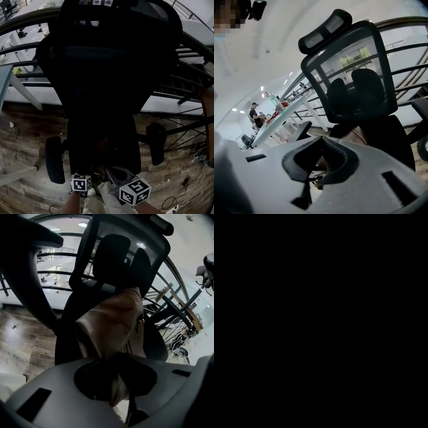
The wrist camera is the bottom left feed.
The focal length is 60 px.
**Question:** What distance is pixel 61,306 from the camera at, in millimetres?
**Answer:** 645 millimetres, roughly.

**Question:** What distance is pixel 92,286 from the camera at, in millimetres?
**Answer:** 291 millimetres, roughly.

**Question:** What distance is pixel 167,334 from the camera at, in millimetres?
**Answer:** 1204 millimetres, roughly.

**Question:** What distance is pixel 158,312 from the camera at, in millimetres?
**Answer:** 335 millimetres, roughly.

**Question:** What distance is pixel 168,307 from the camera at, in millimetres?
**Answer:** 267 millimetres, roughly.

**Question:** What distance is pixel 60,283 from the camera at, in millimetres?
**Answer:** 574 millimetres, roughly.

